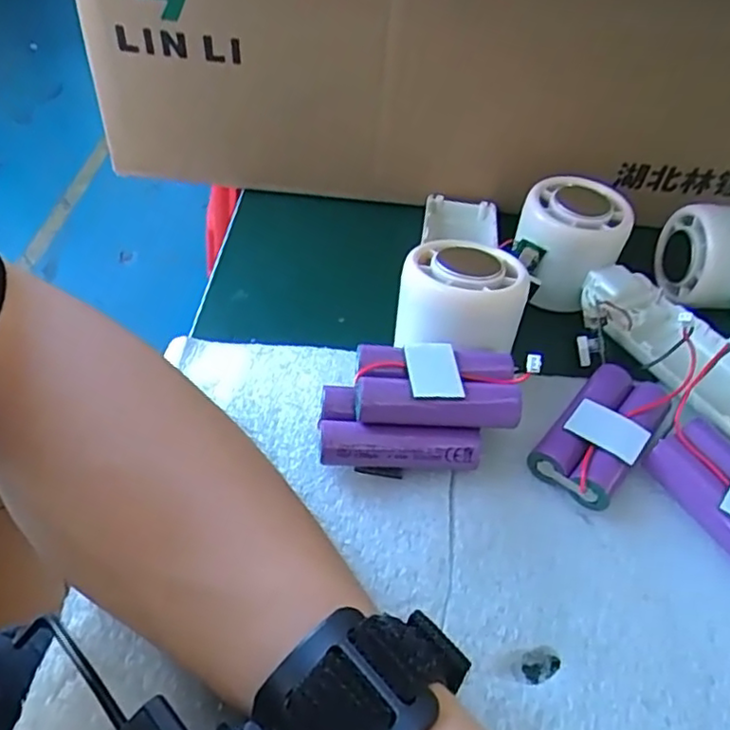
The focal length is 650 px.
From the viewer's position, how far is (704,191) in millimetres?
404

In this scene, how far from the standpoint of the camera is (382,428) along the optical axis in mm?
262

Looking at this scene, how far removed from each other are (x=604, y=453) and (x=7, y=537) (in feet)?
3.44

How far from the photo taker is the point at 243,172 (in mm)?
405

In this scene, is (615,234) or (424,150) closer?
(615,234)

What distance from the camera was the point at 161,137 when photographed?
39.1cm

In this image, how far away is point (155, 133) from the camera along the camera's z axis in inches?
15.34

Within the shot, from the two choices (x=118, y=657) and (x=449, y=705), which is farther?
(x=118, y=657)

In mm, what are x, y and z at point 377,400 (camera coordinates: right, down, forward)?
(5, 14, 256)

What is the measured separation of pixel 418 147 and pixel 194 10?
16.6 cm

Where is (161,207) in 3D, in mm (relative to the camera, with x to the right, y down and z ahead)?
(-541, -420, 1732)

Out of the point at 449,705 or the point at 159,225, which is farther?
the point at 159,225

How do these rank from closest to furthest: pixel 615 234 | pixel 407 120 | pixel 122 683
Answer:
1. pixel 122 683
2. pixel 615 234
3. pixel 407 120

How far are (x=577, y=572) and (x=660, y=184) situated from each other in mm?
266

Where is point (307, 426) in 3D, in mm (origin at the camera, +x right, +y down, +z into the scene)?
(-25, 27, 285)

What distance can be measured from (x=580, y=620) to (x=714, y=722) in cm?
5.0

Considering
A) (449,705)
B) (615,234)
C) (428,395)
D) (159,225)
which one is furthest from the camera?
(159,225)

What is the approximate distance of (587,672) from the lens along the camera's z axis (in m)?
0.22

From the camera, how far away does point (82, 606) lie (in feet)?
0.75

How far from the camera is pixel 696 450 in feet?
0.89

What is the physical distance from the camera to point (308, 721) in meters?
0.15

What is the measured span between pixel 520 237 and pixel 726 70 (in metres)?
0.15

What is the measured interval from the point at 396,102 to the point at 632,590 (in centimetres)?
28.8
